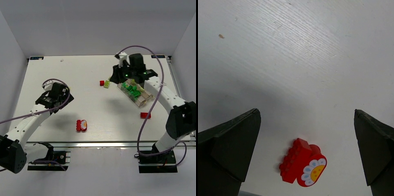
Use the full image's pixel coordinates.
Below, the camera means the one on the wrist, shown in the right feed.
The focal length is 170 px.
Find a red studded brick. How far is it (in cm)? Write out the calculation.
Location: (293, 160)
Edges: (285, 155), (303, 165)
Size in the image = √((303 − 285)² + (165 − 155)²) = 21 px
Actual size ≈ 3.5 cm
Depth = focal length × actual size / size in the image = 170 × 3.5 / 21 = 28.3 cm
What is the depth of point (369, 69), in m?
0.298
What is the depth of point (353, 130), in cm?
32.2
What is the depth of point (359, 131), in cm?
13.0
